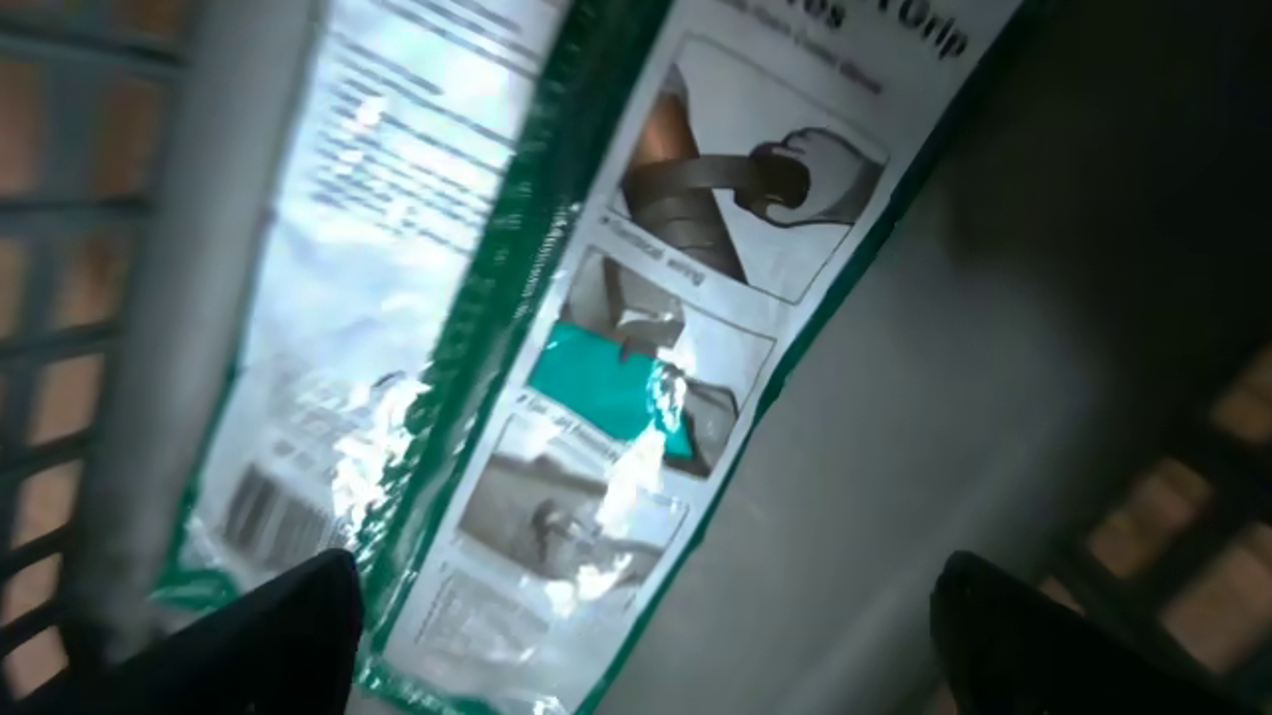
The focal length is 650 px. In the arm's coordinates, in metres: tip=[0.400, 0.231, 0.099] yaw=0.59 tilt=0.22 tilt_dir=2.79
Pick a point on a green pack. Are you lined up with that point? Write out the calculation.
Green pack: at (599, 400)
Going straight down, the gripper lands at: (672, 420)
Error right in the picture ≈ -0.017 m
Error up in the picture ≈ 0.004 m
Picture right, in the arm's axes = (cos(yaw), sin(yaw)) = (cos(0.59), sin(0.59)) = (0.831, 0.556)
Picture up, in the arm's axes = (-sin(yaw), cos(yaw)) = (-0.556, 0.831)
Move = error right · picture right + error up · picture up = -0.017 · (0.831, 0.556) + 0.004 · (-0.556, 0.831) = (-0.016, -0.006) m
New position = tip + move = (0.400, 0.231) + (-0.016, -0.006) = (0.384, 0.225) m
Length of the move = √((-0.016)² + (-0.006)²) = 0.017 m
Lined up (within 0.02 m)? 0.017 < 0.02, so yes
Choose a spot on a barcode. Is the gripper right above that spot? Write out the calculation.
Barcode: at (261, 521)
Going straight down, the gripper lands at: (672, 420)
Error right in the picture ≈ -0.122 m
Error up in the picture ≈ -0.041 m
Picture right, in the arm's axes = (cos(yaw), sin(yaw)) = (cos(0.59), sin(0.59)) = (0.831, 0.556)
Picture up, in the arm's axes = (-sin(yaw), cos(yaw)) = (-0.556, 0.831)
Move = error right · picture right + error up · picture up = -0.122 · (0.831, 0.556) + (-0.041) · (-0.556, 0.831) = (-0.079, -0.102) m
New position = tip + move = (0.400, 0.231) + (-0.079, -0.102) = (0.321, 0.129) m
Length of the move = √((-0.079)² + (-0.102)²) = 0.129 m
Lined up (within 0.02 m)? 0.129 ≥ 0.02, so no
